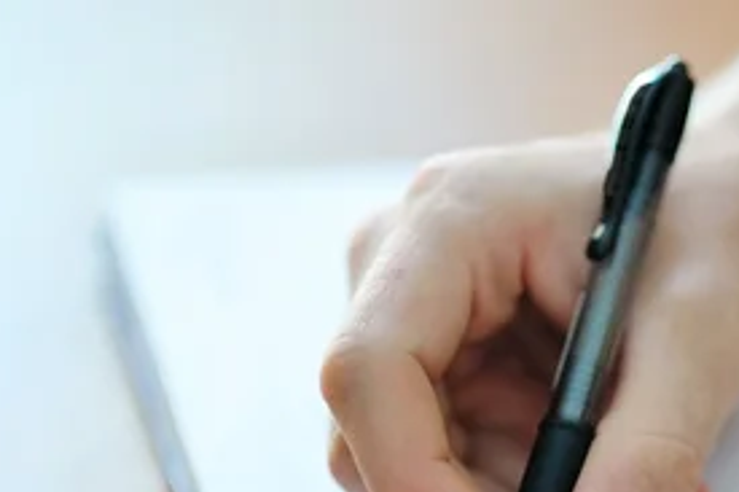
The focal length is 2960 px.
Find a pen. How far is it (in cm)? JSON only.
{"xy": [587, 358], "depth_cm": 58.0}
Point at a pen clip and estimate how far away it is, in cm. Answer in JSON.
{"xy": [632, 146], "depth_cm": 60.6}
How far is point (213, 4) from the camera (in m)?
0.786
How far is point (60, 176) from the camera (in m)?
0.704
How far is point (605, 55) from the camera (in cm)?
77.2
